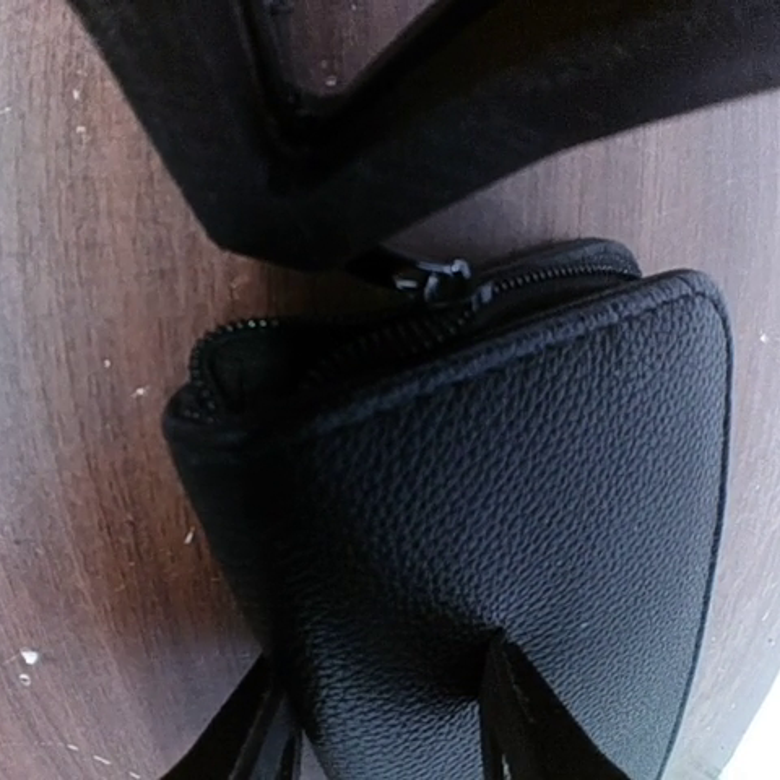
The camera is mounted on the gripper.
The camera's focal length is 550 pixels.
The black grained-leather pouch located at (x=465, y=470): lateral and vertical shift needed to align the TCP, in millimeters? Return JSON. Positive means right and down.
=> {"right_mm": 11, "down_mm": -44}
